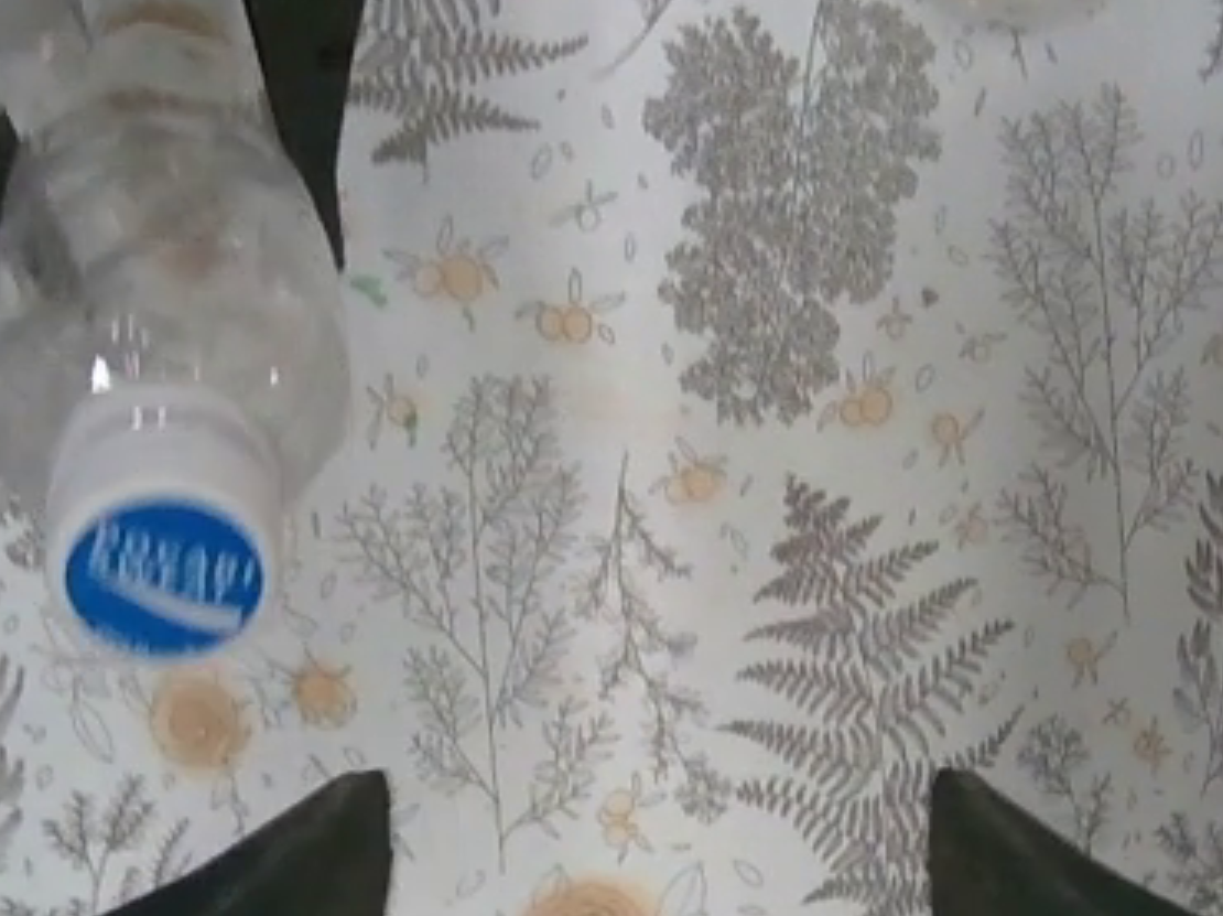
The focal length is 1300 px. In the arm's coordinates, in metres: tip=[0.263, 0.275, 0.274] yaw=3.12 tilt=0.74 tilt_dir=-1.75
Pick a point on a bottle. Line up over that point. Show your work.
Bottle: at (150, 372)
Going straight down, the gripper lands at: (545, 577)
Gap right in the picture: about -0.066 m
Gap up in the picture: about 0.051 m
Picture right, in the arm's axes = (cos(yaw), sin(yaw)) = (cos(3.12), sin(3.12)) = (-1.000, 0.022)
Picture up, in the arm's axes = (-sin(yaw), cos(yaw)) = (-0.022, -1.000)
Move = gap right * picture right + gap up * picture up = -0.066 * (-1.000, 0.022) + 0.051 * (-0.022, -1.000) = (0.065, -0.052) m
Target = tip + move = (0.263, 0.275) + (0.065, -0.052) = (0.328, 0.223) m
Length of the move = sqrt(0.065^2 + (-0.052)^2) = 0.083 m
Lined up before the move (within 0.02 m)? 0.083 >= 0.02, so no
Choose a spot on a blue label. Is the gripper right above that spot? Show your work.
Blue label: at (163, 577)
Going straight down, the gripper lands at: (545, 577)
Gap right in the picture: about -0.061 m
Gap up in the picture: about 0.024 m
Picture right, in the arm's axes = (cos(yaw), sin(yaw)) = (cos(3.12), sin(3.12)) = (-1.000, 0.022)
Picture up, in the arm's axes = (-sin(yaw), cos(yaw)) = (-0.022, -1.000)
Move = gap right * picture right + gap up * picture up = -0.061 * (-1.000, 0.022) + 0.024 * (-0.022, -1.000) = (0.060, -0.025) m
Target = tip + move = (0.263, 0.275) + (0.060, -0.025) = (0.323, 0.250) m
Length of the move = sqrt(0.060^2 + (-0.025)^2) = 0.065 m
Lined up (within 0.02 m)? 0.065 >= 0.02, so no
